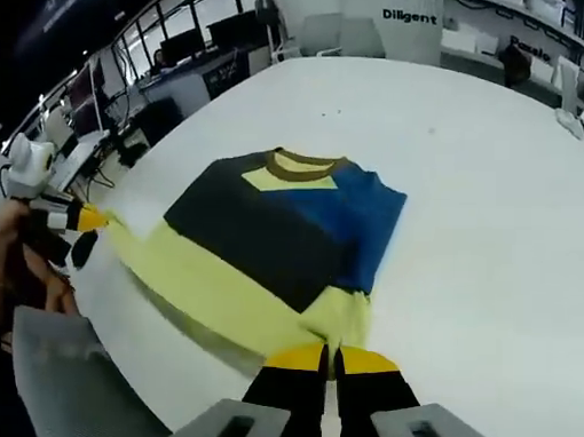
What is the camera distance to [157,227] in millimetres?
365

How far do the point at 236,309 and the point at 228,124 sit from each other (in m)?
0.487

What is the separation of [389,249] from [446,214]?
9.6cm

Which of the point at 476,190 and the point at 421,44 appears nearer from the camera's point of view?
the point at 476,190

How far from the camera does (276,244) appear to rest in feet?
0.935

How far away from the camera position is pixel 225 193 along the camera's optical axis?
1.202 feet

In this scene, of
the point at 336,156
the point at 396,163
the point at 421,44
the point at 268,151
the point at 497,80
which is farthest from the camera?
the point at 421,44

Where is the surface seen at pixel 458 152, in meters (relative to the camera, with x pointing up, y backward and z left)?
(0.121, -0.334, -0.282)

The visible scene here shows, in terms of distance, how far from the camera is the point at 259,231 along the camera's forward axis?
303mm

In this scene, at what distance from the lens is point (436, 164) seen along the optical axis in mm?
323

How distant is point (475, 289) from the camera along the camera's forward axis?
0.192 meters

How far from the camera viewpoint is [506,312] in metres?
0.163

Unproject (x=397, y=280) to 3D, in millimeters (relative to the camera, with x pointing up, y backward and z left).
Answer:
(-64, -225, -108)

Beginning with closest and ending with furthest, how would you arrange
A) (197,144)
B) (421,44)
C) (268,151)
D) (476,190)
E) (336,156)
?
1. (476,190)
2. (336,156)
3. (268,151)
4. (197,144)
5. (421,44)

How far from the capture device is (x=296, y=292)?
24.1cm

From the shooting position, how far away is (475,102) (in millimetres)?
457

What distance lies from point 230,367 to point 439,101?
67.0cm

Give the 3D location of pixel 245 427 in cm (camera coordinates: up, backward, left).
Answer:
(-5.8, -4.8, 1.6)

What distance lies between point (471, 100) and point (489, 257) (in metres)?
0.523

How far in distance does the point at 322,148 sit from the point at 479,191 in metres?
0.265

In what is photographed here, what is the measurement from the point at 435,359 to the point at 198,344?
0.800 feet

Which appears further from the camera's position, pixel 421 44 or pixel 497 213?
pixel 421 44

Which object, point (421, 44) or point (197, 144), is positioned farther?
point (421, 44)
